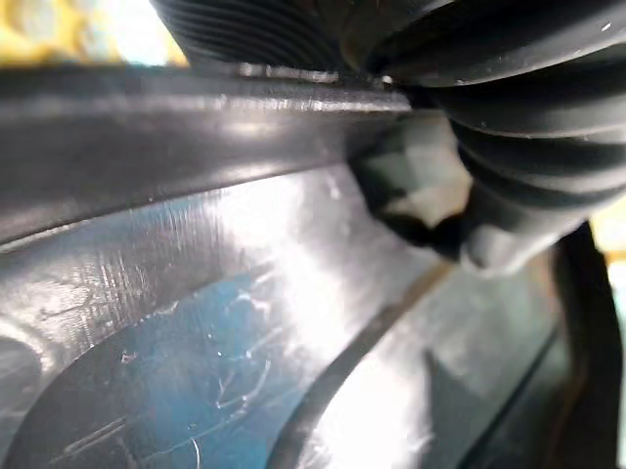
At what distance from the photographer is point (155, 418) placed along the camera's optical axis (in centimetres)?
6.8

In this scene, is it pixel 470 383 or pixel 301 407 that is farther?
pixel 470 383

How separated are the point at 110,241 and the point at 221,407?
0.049 metres

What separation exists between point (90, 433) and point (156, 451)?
1.5 centimetres

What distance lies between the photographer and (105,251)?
0.220ft

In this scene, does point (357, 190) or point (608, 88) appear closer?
point (608, 88)

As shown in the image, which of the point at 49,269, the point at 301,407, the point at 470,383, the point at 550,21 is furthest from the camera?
the point at 470,383

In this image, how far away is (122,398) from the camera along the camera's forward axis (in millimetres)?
66

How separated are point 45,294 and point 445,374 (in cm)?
13.1

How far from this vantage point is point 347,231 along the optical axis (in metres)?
0.100

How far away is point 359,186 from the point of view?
0.343 feet

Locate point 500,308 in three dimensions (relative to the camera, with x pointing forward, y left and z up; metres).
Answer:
(0.155, -0.093, -0.034)

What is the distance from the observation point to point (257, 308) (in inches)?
3.27

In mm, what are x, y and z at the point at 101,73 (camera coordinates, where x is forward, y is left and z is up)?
(42, 31, 24)

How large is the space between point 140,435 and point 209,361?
20 mm

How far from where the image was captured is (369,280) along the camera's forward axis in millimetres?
105

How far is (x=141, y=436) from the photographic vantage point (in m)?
0.067

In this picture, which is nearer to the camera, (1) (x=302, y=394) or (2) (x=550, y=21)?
(2) (x=550, y=21)

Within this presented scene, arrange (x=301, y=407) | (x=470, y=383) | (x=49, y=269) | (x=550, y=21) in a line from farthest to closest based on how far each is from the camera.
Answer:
(x=470, y=383)
(x=301, y=407)
(x=49, y=269)
(x=550, y=21)

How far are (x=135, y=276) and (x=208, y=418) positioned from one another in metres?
0.040

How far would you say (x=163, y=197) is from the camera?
0.072 m

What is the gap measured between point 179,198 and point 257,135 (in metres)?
0.027

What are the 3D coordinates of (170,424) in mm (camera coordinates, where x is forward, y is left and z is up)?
(70, 36, -43)
